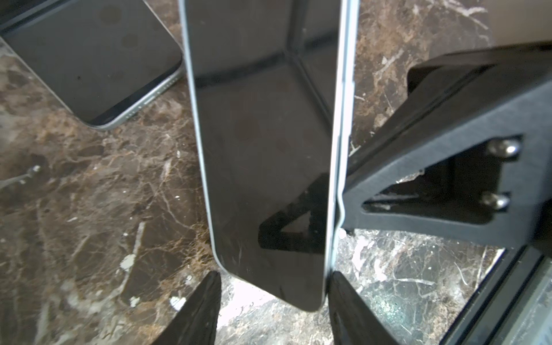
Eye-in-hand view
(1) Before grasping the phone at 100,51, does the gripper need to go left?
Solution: yes
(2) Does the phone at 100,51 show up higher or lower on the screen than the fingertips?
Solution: higher
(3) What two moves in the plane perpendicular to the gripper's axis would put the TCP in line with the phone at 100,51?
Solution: left 9.7 cm / up 9.6 cm
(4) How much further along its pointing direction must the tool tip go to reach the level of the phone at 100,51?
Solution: 6.8 cm
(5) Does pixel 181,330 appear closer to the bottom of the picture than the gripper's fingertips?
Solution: yes
